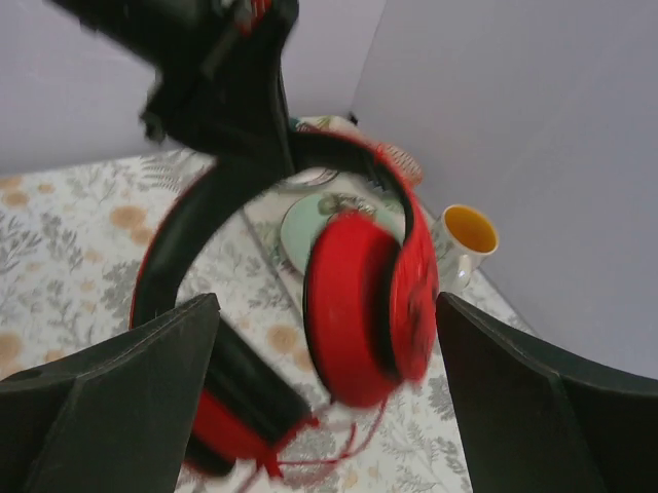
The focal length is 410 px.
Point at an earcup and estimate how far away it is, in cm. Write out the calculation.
Pixel: (353, 254)
Endpoints: (350, 213), (353, 406)
Span in the image = √((353 − 350)² + (406 − 213)²) = 193 px
Physical span ≈ 7.0 cm
Depth = focal length × physical span / span in the image = 410 × 7.0 / 193 = 14.9 cm
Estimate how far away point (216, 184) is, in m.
0.242
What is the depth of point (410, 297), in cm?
14.9
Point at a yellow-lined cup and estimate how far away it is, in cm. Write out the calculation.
Pixel: (469, 231)
Endpoints: (433, 227), (478, 265)
Span in the image = √((478 − 433)² + (265 − 227)²) = 59 px
Physical span ≈ 7.8 cm
Depth = focal length × physical span / span in the image = 410 × 7.8 / 59 = 54.2 cm
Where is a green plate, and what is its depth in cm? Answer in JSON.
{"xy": [306, 218], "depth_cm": 62.9}
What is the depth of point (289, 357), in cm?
50.3
